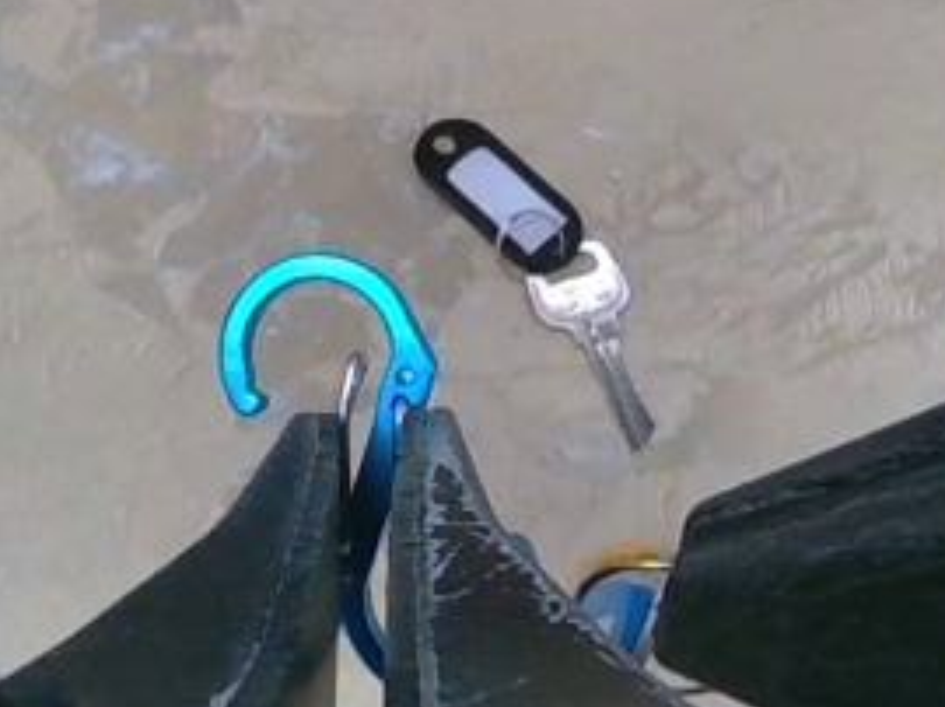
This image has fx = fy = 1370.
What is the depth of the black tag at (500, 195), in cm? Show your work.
Real span ≈ 4.9 cm
Endpoints: (427, 128), (569, 259)
Apparent span = √((569 - 427)² + (259 - 128)²) = 193 px
Distance = focal length × real span / apparent span = 1370 × 4.9 / 193 = 34.8 cm
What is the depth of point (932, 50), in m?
0.378
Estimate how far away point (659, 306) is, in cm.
33.2
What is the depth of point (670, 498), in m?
0.312
